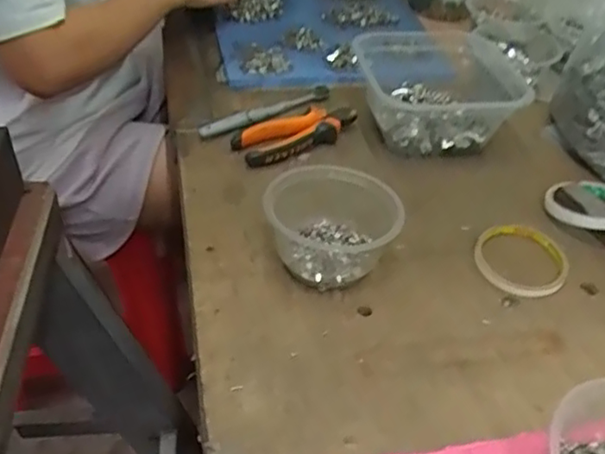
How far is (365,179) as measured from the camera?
1.831 feet

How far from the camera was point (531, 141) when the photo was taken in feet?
2.430

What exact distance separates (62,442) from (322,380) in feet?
2.702

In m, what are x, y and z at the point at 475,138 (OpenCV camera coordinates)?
(0.189, -0.096, 0.687)

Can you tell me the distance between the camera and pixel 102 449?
1146 mm

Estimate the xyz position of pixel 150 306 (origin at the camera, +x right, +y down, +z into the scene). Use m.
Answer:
(-0.321, 0.169, 1.337)

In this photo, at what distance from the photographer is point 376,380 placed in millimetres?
474

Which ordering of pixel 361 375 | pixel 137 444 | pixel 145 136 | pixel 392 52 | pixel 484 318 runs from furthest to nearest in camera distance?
pixel 137 444 → pixel 145 136 → pixel 392 52 → pixel 484 318 → pixel 361 375

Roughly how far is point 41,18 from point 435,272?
20.98 inches

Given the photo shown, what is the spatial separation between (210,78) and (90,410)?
555 millimetres

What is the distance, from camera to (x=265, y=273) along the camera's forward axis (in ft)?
1.797

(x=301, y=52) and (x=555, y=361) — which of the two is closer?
(x=555, y=361)

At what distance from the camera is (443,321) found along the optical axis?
1.702 feet

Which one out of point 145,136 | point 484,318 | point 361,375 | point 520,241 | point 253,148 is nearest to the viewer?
point 361,375

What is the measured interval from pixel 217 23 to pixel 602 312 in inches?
24.21

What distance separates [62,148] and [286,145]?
1.231 ft

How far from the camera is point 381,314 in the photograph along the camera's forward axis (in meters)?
0.522

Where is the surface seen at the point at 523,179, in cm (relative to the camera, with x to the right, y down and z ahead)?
(23.9, -5.1, 68.3)

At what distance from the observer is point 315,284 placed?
530 mm

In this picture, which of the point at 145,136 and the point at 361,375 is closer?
the point at 361,375

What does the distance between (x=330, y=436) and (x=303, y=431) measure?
2.0cm

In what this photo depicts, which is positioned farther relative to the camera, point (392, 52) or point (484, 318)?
point (392, 52)

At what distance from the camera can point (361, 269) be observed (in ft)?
1.782
